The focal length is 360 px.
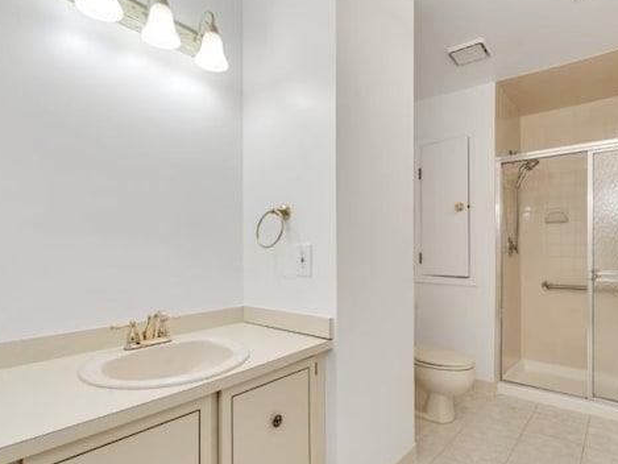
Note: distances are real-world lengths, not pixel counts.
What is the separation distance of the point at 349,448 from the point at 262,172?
48.0 inches

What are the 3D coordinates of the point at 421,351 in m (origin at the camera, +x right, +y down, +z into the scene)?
(0.75, 0.80, 2.31)

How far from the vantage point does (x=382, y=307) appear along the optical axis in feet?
5.18

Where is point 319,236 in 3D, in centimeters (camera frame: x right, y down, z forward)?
(4, 2, 141)

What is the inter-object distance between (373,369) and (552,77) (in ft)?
8.09

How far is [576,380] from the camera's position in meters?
2.71

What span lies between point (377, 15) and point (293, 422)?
1.69 meters

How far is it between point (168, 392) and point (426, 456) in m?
1.53

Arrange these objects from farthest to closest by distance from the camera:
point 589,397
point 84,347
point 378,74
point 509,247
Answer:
point 509,247
point 589,397
point 378,74
point 84,347

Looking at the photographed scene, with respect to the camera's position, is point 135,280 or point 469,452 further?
point 469,452

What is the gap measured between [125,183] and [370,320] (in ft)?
3.62

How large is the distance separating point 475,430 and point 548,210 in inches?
76.7

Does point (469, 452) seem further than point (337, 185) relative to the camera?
Yes

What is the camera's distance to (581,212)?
279 cm

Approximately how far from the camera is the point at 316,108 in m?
1.43

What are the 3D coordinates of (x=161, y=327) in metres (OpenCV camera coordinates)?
(-0.55, 0.36, 1.35)

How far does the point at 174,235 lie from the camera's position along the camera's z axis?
151 cm

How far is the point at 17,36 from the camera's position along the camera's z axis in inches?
46.4

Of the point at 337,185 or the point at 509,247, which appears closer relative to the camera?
the point at 337,185

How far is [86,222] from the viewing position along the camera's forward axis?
4.18 feet

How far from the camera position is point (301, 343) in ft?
4.30

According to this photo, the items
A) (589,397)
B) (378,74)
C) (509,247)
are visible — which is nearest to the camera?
(378,74)

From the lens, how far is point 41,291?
3.84ft
